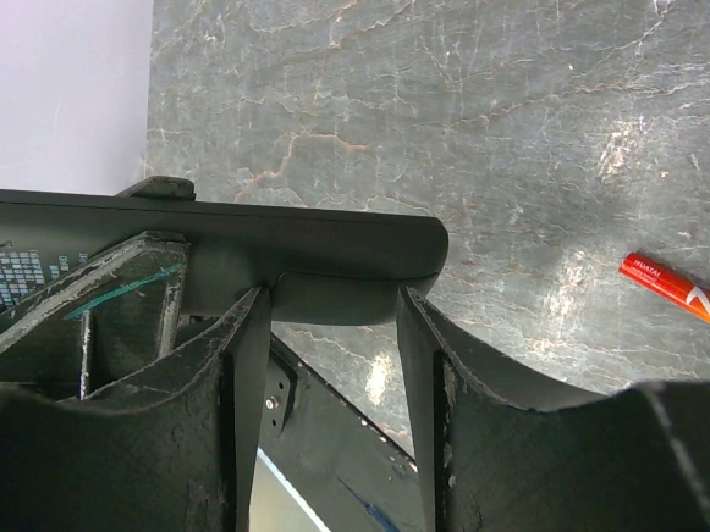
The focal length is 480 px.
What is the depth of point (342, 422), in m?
0.361
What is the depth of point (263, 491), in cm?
45.7
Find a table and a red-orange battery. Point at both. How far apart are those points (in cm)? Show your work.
Table: pixel (464, 81), depth ≈ 25.7 cm
Red-orange battery: pixel (676, 292), depth ≈ 19.0 cm
Difference in the image plane ≈ 12.6 cm
Depth difference = 25.7 − 19.0 = 6.7 cm
Straight-line distance = √(difference in the image plane² + depth difference²) = √(12.6² + 6.7²) = 14.3 cm
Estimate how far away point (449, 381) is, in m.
0.082
